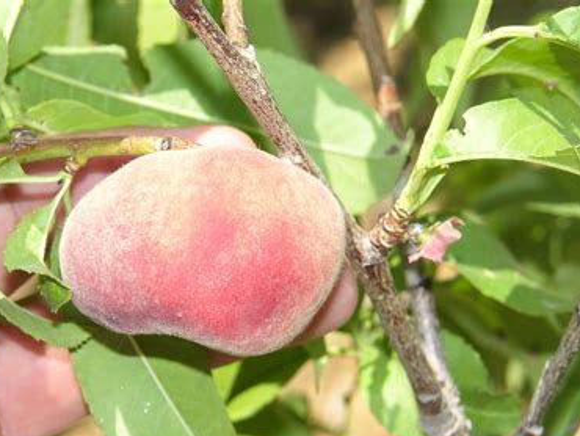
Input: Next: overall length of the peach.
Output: Roughly 0.05 metres at its longest.
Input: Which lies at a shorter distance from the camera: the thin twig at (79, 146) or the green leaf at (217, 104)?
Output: The thin twig, it seems.
